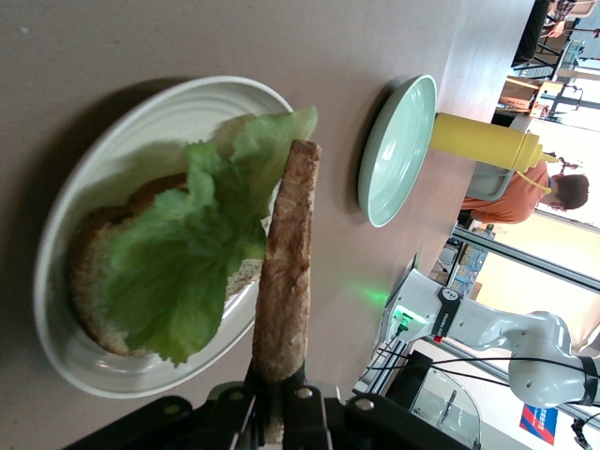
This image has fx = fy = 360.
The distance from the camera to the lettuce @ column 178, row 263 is 7.2 inches.
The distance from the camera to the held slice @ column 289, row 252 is 5.4 inches.
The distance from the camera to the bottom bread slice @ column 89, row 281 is 6.7 inches.
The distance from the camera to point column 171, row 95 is 6.5 inches.
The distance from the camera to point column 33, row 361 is 7.1 inches.
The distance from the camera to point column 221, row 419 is 4.0 inches.
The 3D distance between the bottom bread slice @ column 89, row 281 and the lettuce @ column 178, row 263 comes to 1.6 inches.
